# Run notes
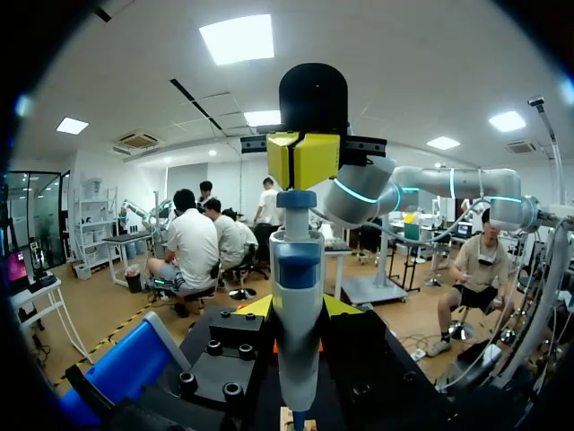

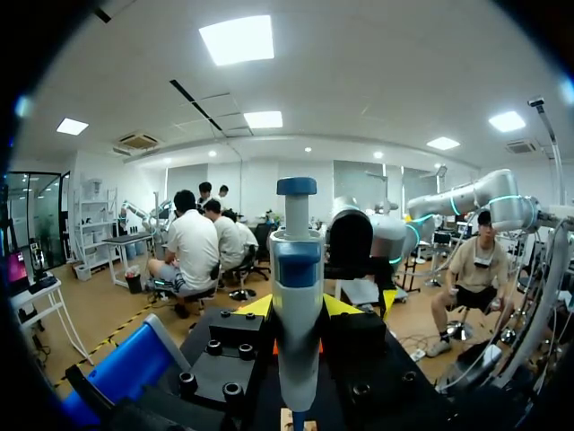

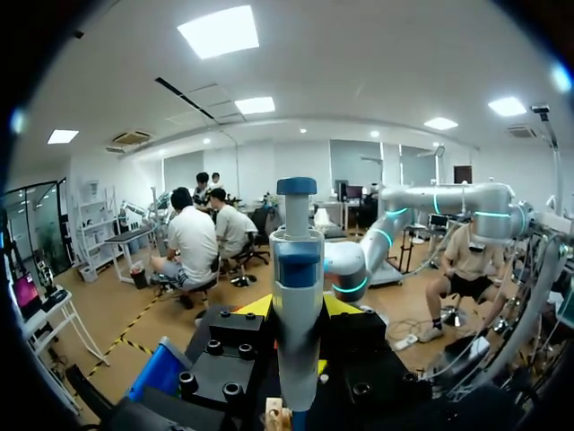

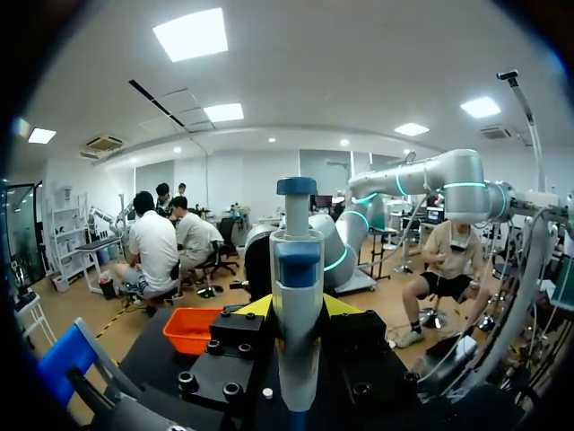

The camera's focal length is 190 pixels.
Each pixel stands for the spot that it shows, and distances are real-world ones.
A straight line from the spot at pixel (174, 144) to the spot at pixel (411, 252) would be 558 cm long.
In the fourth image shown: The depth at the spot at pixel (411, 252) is 344 cm.
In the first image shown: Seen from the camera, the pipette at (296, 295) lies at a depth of 8 cm.
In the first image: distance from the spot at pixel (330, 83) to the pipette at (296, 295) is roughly 18 cm
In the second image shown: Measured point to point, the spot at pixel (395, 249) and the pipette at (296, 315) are 42 cm apart.
